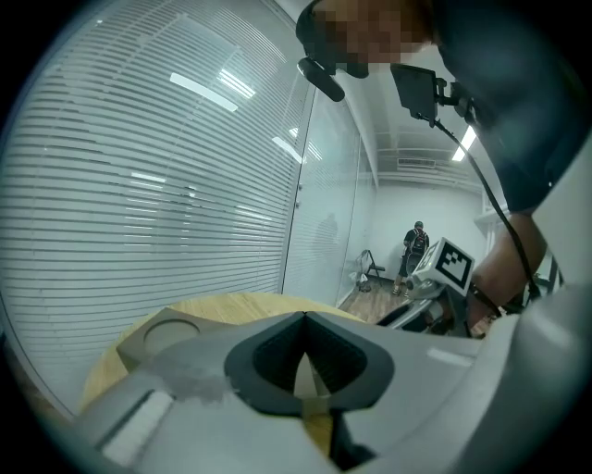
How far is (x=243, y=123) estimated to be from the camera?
42.7 centimetres

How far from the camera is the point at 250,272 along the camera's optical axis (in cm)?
57.5

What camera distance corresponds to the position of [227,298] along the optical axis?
395 millimetres

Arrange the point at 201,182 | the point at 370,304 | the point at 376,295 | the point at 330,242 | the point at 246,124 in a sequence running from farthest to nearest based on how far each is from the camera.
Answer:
the point at 376,295 > the point at 370,304 > the point at 330,242 > the point at 246,124 > the point at 201,182

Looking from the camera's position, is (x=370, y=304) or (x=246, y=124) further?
(x=370, y=304)

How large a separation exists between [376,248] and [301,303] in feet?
11.659

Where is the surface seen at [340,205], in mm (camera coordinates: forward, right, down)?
(1294, 407, -317)

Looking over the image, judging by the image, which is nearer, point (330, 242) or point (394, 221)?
point (330, 242)

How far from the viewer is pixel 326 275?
1.240m

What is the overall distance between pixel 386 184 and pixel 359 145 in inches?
88.58

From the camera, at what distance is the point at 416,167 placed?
2815mm

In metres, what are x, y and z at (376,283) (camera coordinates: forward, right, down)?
(3.057, 1.909, 1.121)

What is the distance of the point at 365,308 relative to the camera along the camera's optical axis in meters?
1.883

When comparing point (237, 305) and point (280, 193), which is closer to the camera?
point (237, 305)

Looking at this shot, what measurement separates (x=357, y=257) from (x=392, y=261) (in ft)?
5.441

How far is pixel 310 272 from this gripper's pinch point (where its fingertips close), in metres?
0.902

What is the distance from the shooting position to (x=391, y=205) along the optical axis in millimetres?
3238

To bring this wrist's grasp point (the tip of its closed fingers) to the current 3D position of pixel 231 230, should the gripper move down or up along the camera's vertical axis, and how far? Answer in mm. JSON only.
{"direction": "up", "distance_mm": 79}

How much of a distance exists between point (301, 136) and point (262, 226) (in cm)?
55.8

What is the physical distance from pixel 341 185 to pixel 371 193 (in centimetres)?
189.1

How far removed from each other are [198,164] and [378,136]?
152.54 inches

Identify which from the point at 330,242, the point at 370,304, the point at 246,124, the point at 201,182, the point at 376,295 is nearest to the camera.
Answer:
the point at 201,182

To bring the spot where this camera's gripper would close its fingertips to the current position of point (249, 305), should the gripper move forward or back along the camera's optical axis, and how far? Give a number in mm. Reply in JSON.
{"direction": "forward", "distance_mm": 276}

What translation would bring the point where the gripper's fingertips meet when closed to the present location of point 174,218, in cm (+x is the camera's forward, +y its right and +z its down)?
(21.7, -37.2, -11.2)

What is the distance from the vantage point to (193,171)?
0.346m

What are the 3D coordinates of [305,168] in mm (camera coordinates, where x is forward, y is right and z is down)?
(767, 41, -405)

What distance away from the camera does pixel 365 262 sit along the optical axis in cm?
320.9
